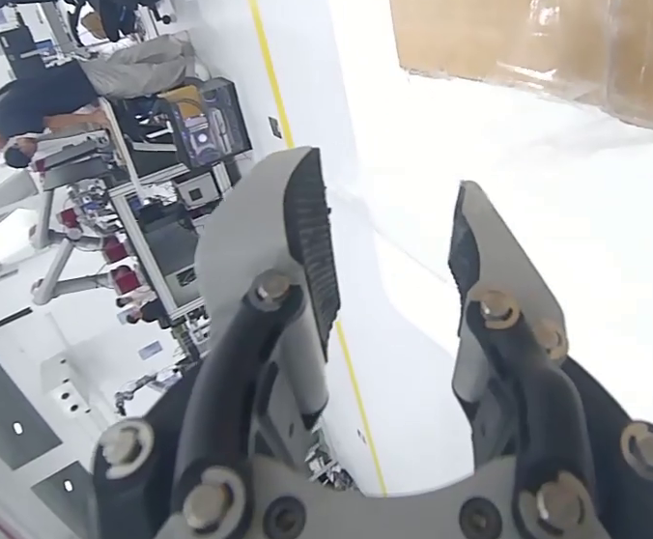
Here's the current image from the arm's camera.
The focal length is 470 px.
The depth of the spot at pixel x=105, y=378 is 6.02 m.
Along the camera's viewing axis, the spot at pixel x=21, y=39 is 4.26 m out.
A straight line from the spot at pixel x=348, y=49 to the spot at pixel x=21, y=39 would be 5.05 m long.
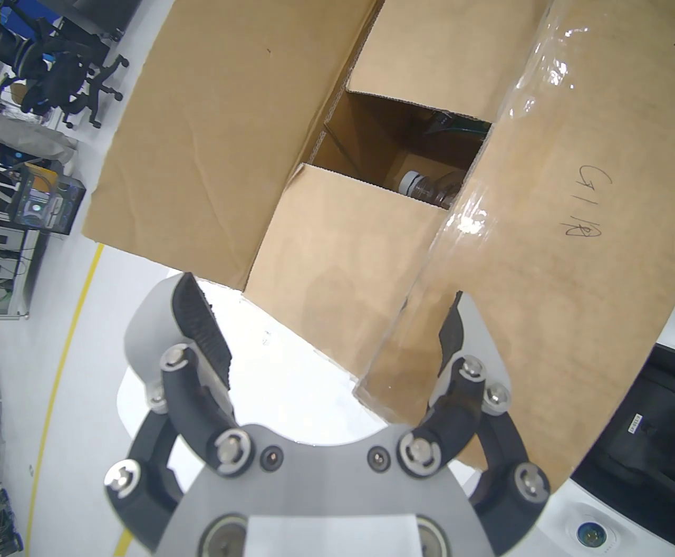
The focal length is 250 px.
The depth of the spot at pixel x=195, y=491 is 0.05 m.
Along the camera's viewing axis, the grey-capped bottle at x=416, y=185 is 0.28 m out.
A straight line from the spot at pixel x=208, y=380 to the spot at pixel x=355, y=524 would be 0.06 m long.
